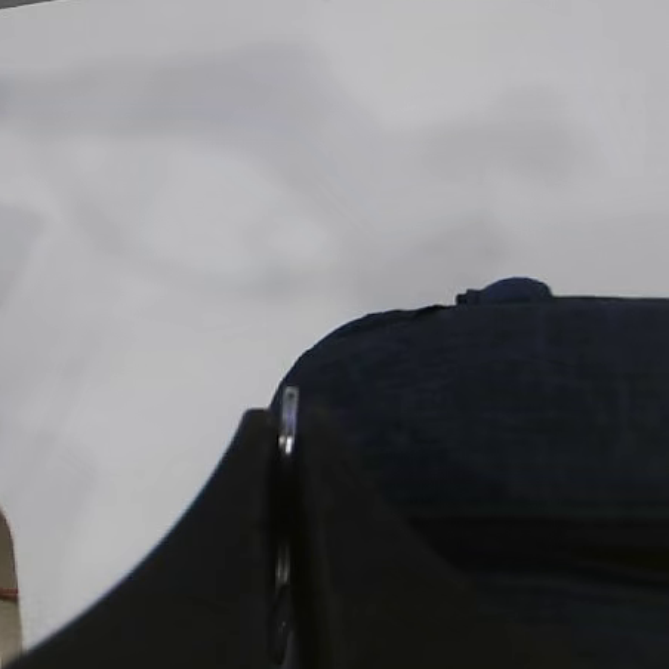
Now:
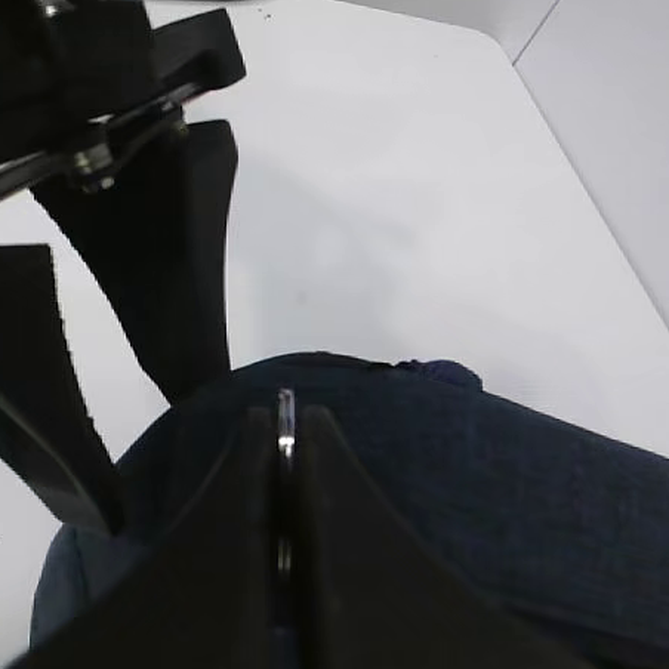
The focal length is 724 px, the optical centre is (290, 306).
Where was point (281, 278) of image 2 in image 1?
[423, 237]
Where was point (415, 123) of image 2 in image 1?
[527, 40]
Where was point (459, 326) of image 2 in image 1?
[633, 236]
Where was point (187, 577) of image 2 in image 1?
on the gripper
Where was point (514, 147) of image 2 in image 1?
[646, 31]
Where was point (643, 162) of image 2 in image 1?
out of view
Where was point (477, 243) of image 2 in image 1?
[630, 144]
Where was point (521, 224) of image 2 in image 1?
out of view
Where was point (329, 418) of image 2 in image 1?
on the gripper
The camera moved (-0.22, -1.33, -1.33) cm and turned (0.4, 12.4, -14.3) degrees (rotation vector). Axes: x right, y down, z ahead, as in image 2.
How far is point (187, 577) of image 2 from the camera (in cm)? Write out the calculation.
Match in image 1: it moves with the camera, so can't triangulate
Depth ≈ 7.4 cm
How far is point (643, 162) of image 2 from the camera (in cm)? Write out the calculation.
Match in image 1: out of view, so can't triangulate
Depth ≈ 63.7 cm
